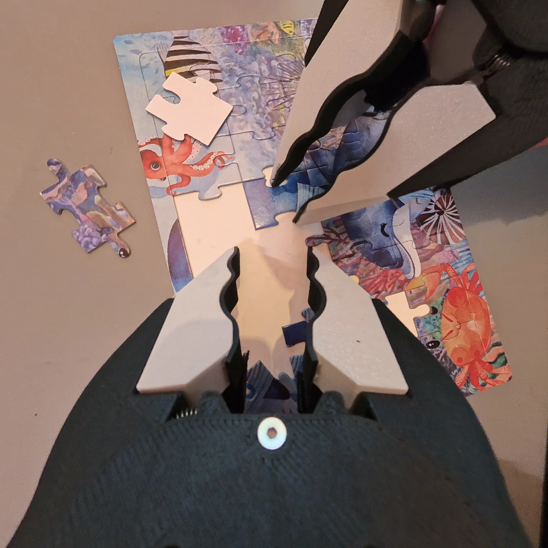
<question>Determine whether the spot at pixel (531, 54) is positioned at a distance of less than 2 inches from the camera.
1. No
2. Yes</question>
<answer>1</answer>
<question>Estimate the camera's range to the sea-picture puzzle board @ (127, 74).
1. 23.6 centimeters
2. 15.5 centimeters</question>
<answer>2</answer>
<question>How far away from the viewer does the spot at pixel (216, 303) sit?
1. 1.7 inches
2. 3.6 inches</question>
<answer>2</answer>
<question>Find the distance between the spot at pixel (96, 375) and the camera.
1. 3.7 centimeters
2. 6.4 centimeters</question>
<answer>2</answer>
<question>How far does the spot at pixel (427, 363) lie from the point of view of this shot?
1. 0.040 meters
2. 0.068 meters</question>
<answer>2</answer>
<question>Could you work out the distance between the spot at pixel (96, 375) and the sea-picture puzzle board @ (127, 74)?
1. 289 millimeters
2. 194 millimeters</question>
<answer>2</answer>
